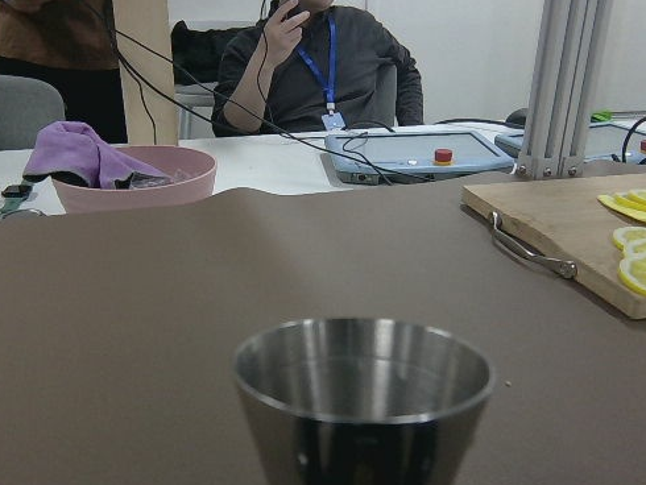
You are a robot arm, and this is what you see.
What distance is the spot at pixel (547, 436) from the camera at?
0.305 m
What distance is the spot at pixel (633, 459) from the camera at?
0.292 m
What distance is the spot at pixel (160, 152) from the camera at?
0.824 m
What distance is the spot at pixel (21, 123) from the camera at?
1.170 m
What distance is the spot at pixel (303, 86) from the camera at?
1.596 m
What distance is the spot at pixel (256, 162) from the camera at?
1.109 m
